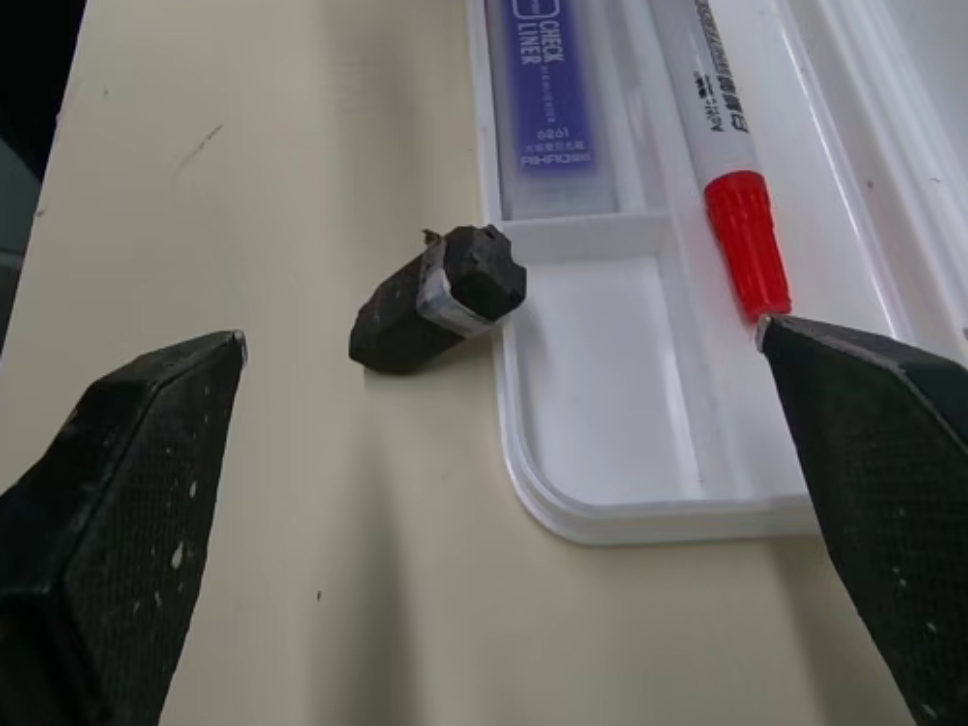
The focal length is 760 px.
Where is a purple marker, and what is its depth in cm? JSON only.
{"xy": [554, 173], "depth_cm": 16.5}
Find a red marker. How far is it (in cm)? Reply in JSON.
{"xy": [715, 124], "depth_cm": 18.0}
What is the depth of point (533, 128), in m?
0.171
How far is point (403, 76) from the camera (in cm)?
23.1
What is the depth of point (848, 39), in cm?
19.2
